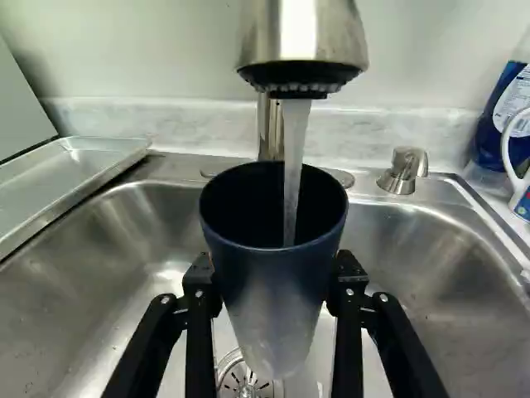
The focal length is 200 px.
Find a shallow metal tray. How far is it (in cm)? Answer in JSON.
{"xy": [79, 171], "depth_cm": 37.5}
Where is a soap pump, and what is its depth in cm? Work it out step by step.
Location: (403, 171)
Edges: (393, 193), (418, 148)
Apparent size = √((418 - 393)² + (193 - 148)²) = 51 px
True size ≈ 7.0 cm
Distance from the camera = focal length · true size / apparent size = 200 · 7.0 / 51 = 27.5 cm
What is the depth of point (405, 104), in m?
0.333
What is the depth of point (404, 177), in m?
0.286
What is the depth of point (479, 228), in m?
0.243
